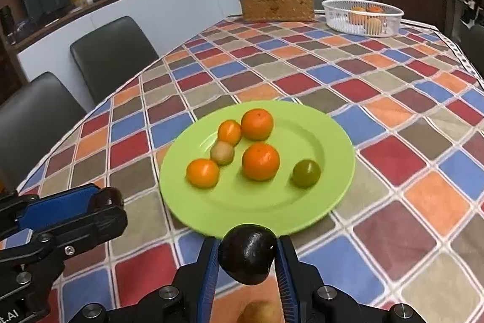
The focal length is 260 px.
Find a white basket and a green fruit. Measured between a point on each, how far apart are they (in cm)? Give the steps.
White basket: at (363, 15), depth ≈ 56.1 cm
Green fruit: at (306, 173), depth ≈ 25.1 cm
Gap in the image plane ≈ 49.9 cm
Depth gap = 56.1 - 25.1 = 31.0 cm
Total distance = √(gap in the image plane² + depth gap²) = √(49.9² + 31.0²) = 58.7 cm
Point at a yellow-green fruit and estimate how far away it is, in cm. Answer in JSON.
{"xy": [259, 316], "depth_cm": 16.7}
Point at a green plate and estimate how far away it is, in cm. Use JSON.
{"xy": [332, 153], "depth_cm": 27.8}
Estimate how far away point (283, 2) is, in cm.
74.0
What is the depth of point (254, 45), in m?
0.62
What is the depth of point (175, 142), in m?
0.33
